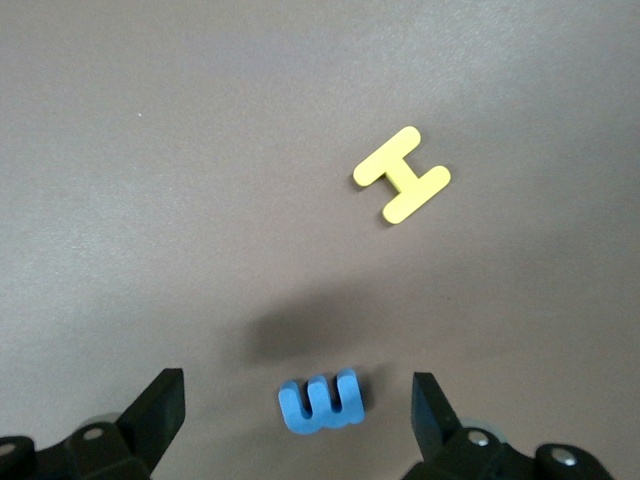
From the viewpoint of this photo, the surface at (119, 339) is 175 mm away.
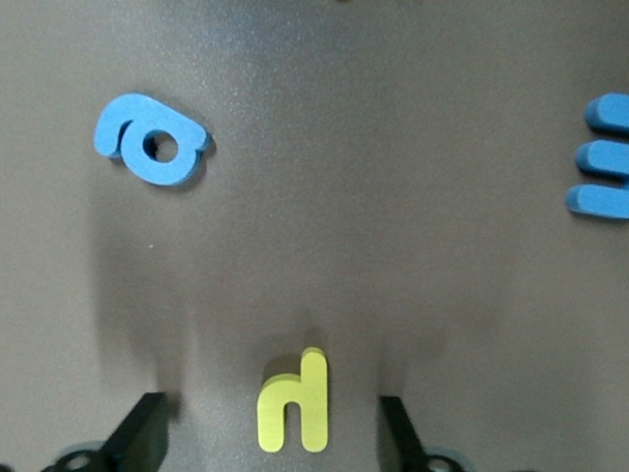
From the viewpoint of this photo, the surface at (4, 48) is 148 mm away.
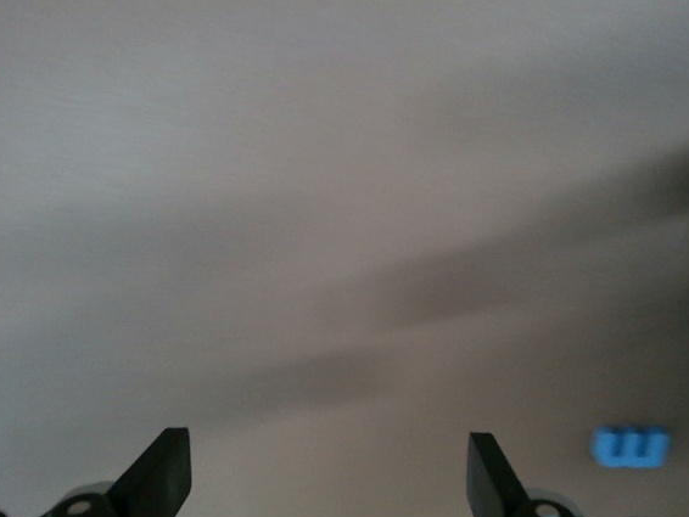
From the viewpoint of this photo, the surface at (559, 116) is 213 mm away.
